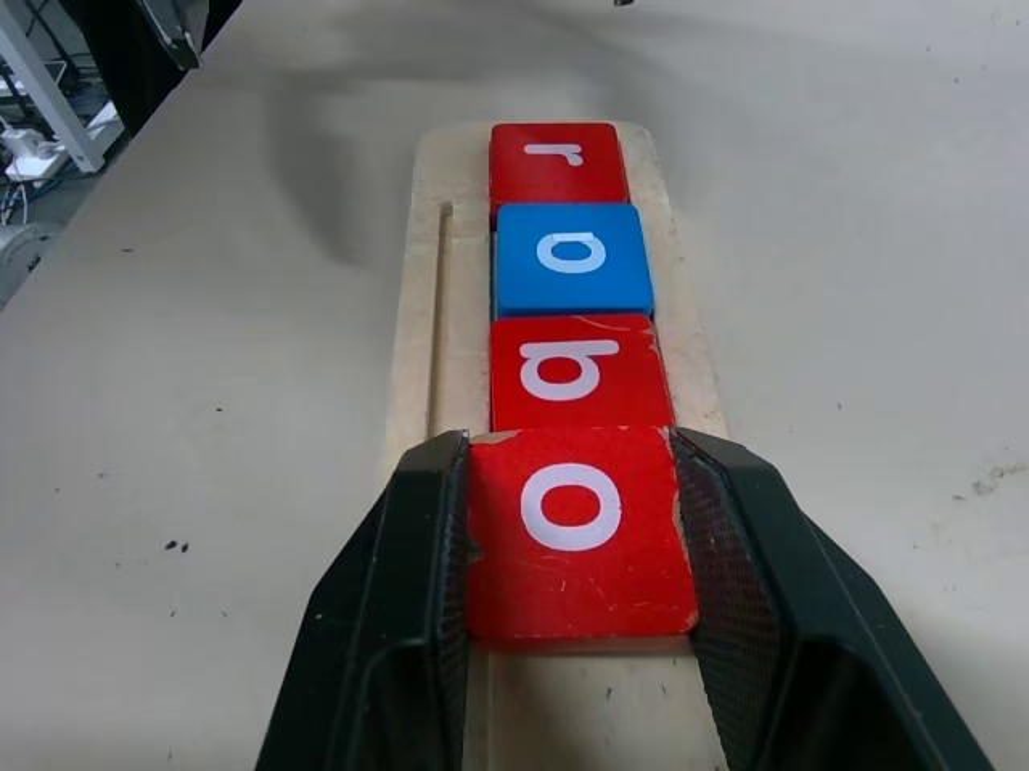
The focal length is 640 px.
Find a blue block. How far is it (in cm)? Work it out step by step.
Pixel: (555, 272)
Edge pixels: (497, 261), (647, 261)
Size in the image = 647 - 497 = 150 px
Physical size ~ 2.9 cm
Distance = focal length * physical size / size in the image = 640 * 2.9 / 150 = 12.4 cm
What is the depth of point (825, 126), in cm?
17.6
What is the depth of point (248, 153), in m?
0.170
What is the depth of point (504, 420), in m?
0.106
